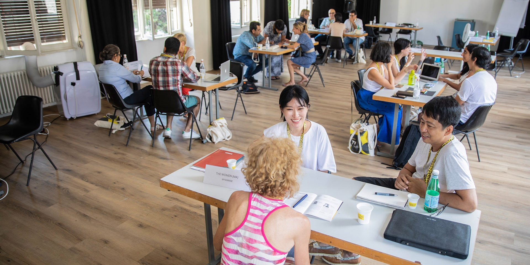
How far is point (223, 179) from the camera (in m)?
2.117
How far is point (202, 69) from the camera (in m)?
4.855
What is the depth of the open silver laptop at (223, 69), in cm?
483.2
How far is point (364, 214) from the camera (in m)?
1.765
